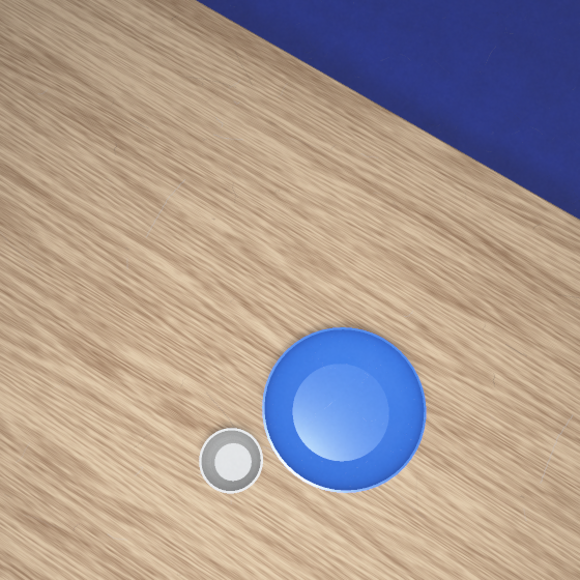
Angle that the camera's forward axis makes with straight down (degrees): 15
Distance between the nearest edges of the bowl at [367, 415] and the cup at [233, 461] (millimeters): 8
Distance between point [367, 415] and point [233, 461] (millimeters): 111
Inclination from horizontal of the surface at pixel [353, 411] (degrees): 0
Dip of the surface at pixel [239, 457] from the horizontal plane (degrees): 0
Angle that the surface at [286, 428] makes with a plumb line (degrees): 50
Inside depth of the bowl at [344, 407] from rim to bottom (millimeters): 29
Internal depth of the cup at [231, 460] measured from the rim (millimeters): 31
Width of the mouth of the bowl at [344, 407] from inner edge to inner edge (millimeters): 121
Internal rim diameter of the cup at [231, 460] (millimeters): 44
